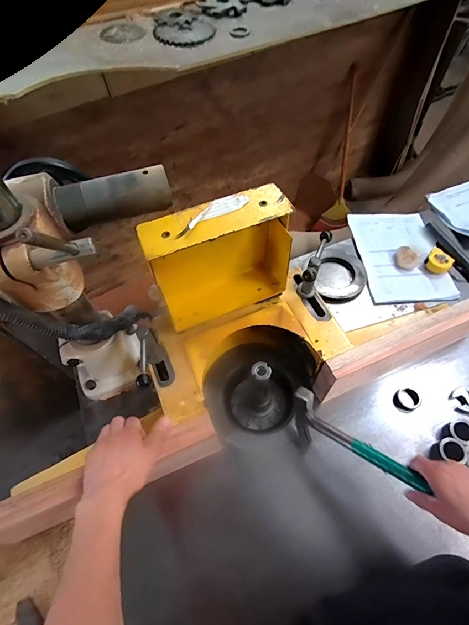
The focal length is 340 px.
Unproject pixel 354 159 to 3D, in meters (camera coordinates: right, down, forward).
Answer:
(0.849, -1.082, 2.385)

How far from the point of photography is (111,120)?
4.476ft

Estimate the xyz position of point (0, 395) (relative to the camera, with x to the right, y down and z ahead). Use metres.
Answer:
(-1.060, 0.376, 1.537)

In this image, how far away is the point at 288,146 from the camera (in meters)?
1.913

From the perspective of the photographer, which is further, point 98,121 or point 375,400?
point 98,121

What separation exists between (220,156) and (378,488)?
164.3 centimetres

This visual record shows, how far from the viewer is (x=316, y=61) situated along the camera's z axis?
5.426ft

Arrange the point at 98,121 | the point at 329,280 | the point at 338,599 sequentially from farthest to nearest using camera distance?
the point at 98,121 > the point at 329,280 > the point at 338,599

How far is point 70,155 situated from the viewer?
1365 millimetres

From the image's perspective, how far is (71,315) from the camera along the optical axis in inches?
21.48

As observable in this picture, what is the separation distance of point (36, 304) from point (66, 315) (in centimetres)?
6.5

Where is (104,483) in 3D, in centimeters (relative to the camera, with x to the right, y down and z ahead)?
(-15.9, 21.1, 41.7)

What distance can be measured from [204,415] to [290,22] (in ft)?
3.232

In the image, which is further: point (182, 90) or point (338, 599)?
point (182, 90)

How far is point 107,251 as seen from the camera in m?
1.683

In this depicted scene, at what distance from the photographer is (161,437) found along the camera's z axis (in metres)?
0.477

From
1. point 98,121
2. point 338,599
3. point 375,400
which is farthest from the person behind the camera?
point 98,121

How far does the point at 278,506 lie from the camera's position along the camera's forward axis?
0.600 metres

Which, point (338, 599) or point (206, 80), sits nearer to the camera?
point (338, 599)

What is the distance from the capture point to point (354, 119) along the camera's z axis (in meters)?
2.050

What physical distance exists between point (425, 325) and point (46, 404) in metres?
1.577

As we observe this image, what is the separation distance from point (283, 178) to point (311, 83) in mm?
521

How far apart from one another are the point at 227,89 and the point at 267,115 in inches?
10.91
